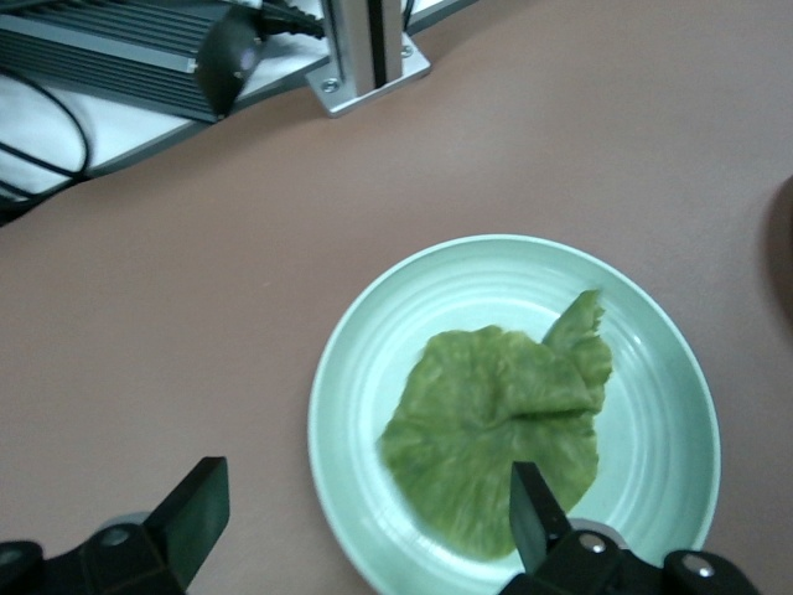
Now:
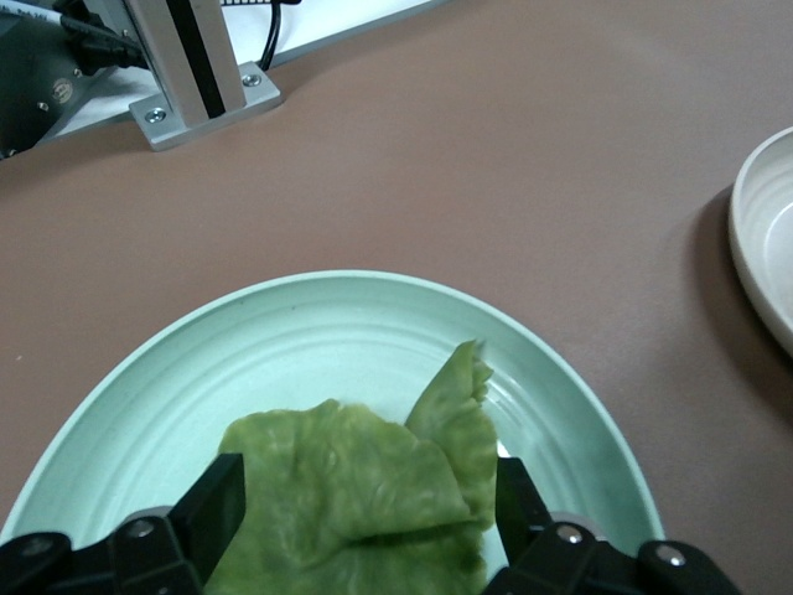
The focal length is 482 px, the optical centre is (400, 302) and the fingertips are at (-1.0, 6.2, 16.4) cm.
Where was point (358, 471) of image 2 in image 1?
[522, 374]
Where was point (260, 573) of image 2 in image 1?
[457, 430]
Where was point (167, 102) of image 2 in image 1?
[341, 73]
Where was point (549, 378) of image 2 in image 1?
[645, 316]
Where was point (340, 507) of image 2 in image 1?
[511, 395]
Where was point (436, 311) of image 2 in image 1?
[567, 266]
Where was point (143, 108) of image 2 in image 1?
[318, 78]
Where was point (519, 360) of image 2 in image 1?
[623, 302]
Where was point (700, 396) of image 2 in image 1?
[755, 336]
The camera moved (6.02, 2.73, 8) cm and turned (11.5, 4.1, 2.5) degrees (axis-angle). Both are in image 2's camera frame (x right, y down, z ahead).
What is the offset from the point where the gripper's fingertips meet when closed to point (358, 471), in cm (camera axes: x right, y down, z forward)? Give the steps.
In image 1: (522, 374)
Lens distortion: small
Without the rotation = (522, 374) rotated by (-11.5, -4.1, -2.5) degrees = (496, 470)
Parallax in x = 496 − 358 = 138 px
Pixels from centre = 496 − 400 = 96 px
Depth = (focal length × move right − pixels from centre × move ahead) ÷ parallax = (482 × 6.02 − 96 × 8) ÷ 138 = (2901.64 − 768) ÷ 138 = 2133.64 ÷ 138 = 15.5 cm
Right of the camera = (x − centre x) × depth ÷ focal length = (358 − 400) × 15.5 ÷ 482 = -1.4 cm
Down from the camera = (y − centre y) × depth ÷ focal length = (471 − 302) × 15.5 ÷ 482 = 5.4 cm
From the fingertips = (right, down, depth) − fingertips = (-1.4, 5.4, 15.5) − (-1.0, 6.2, 16.4) = (-0.4, -0.8, -0.9) cm
Would closing now pinch that exact spot? yes
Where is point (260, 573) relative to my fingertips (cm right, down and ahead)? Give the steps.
In image 1: (457, 430)
Lens distortion: small
Without the rotation = (457, 430) rotated by (-11.5, -4.1, -2.5) degrees = (433, 538)
Parallax in x = 433 − 260 = 173 px
Pixels from centre = 433 − 400 = 33 px
Depth = (focal length × move right − pixels from centre × move ahead) ÷ parallax = (482 × 6.02 − 33 × 8) ÷ 173 = (2901.64 − 264) ÷ 173 = 2637.64 ÷ 173 = 15.2 cm
Right of the camera = (x − centre x) × depth ÷ focal length = (260 − 400) × 15.2 ÷ 482 = -4.4 cm
Down from the camera = (y − centre y) × depth ÷ focal length = (573 − 302) × 15.2 ÷ 482 = 8.5 cm
From the fingertips = (right, down, depth) − fingertips = (-4.4, 8.5, 15.2) − (-1.0, 6.2, 16.4) = (-3.4, 2.3, -1.2) cm
Would closing now pinch that exact spot? no
